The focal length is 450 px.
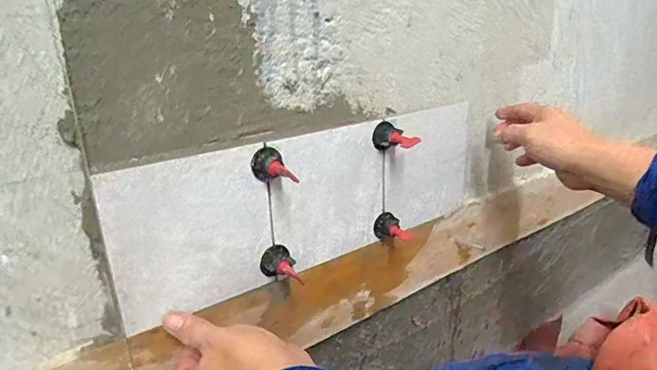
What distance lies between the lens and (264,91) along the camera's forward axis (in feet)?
1.409

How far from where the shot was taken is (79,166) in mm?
351

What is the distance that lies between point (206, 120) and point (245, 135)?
0.039 meters

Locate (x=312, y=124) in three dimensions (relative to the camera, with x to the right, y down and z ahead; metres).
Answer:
(-0.017, -0.063, 0.469)

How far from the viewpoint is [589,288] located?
1.115m

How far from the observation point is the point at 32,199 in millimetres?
339

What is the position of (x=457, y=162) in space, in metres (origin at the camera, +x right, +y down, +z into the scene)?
(0.175, -0.030, 0.611)

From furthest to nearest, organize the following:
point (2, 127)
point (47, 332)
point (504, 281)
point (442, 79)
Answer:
point (504, 281) → point (442, 79) → point (47, 332) → point (2, 127)

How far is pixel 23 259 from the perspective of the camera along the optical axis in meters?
0.347

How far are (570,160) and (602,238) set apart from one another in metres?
0.744

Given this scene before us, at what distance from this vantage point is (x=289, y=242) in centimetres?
46.5

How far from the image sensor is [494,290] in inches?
31.32

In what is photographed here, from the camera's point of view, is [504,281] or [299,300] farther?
[504,281]

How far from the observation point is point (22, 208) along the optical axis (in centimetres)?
33.7

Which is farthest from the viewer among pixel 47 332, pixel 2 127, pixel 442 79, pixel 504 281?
pixel 504 281

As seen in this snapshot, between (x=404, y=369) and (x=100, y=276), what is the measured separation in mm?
476

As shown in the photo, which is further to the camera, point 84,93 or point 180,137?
point 180,137

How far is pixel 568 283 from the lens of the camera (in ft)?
3.487

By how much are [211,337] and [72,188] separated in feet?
0.527

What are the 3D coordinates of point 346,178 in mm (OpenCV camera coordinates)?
(20, -7, 497)

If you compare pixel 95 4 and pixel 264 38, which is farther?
pixel 264 38

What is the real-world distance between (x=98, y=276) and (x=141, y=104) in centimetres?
15.0

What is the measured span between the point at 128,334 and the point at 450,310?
0.506 metres
